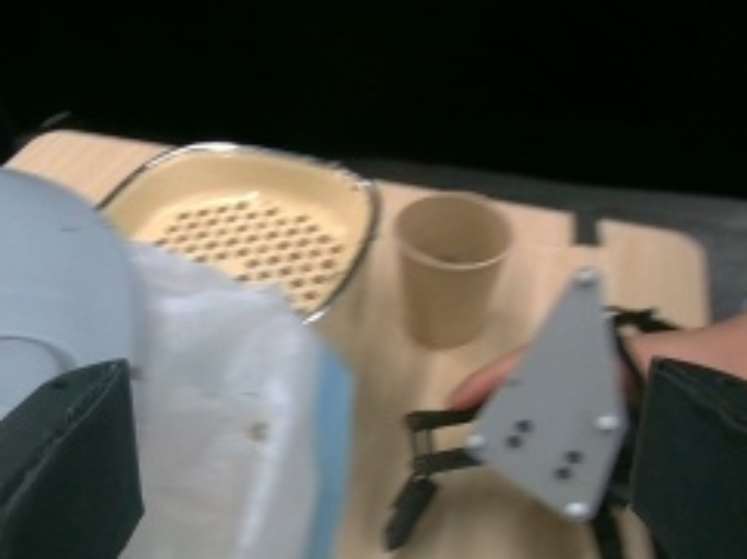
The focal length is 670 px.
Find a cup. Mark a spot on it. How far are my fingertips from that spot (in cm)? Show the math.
Where the fingertips would meet: at (378, 399), depth: about 11.4 cm
Cup: at (449, 226), depth: about 44.1 cm
Forward = object depth - fingertip depth = 44.1 - 11.4 = 32.7 cm
Right of the fingertips: about 7.4 cm
Down from the fingertips: about -9.2 cm
Total distance = sqrt(forward^2 + right^2 + down^2) = sqrt(32.7^2 + 7.4^2 + (-9.2)^2) = 34.8 cm
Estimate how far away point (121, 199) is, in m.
0.37
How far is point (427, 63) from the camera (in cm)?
142.4
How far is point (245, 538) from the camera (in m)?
0.15
